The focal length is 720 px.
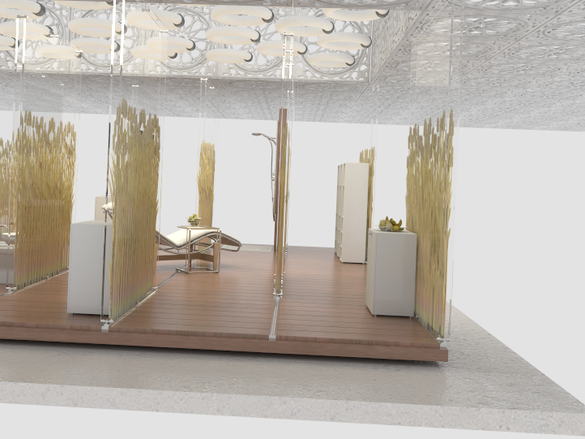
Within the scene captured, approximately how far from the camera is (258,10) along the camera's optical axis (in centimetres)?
794

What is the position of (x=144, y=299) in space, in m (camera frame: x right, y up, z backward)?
(-1.35, -0.73, -6.55)

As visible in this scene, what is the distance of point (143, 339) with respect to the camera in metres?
5.30

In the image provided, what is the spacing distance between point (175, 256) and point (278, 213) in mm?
2503

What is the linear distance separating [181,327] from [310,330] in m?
0.99

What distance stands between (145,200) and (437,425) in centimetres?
326

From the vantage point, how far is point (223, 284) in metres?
7.84

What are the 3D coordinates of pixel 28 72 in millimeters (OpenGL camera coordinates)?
(-2514, 1396, -6689)

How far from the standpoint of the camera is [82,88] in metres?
13.4

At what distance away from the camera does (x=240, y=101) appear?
14.6 m

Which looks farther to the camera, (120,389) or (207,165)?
(207,165)

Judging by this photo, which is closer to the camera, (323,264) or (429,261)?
(429,261)

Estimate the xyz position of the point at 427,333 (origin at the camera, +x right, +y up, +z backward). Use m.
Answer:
(1.05, -0.88, -5.71)

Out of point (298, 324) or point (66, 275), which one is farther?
point (66, 275)

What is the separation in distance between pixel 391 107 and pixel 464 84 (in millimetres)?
3584

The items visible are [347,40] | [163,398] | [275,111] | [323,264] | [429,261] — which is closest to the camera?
[163,398]

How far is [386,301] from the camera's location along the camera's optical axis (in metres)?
6.32

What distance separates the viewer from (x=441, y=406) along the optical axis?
172 inches

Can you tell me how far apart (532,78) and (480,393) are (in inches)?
276

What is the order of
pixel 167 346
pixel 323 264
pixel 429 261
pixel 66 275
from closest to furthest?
pixel 167 346
pixel 429 261
pixel 66 275
pixel 323 264

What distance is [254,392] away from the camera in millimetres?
4445

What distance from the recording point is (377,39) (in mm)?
10748

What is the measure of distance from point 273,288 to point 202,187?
10.1 ft
